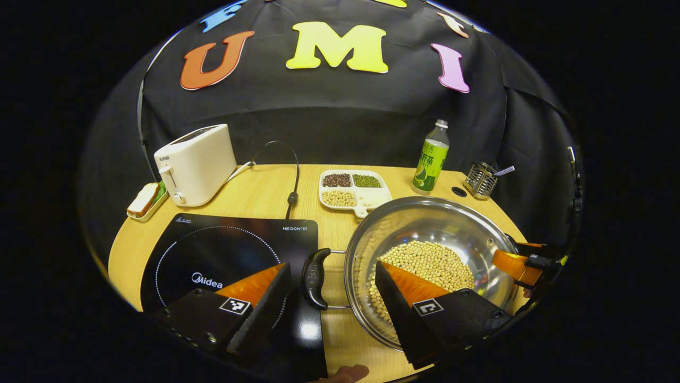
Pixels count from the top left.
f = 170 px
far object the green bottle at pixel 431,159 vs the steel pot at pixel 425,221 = the green bottle
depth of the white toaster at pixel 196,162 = 25 cm
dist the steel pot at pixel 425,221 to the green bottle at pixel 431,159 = 16 cm
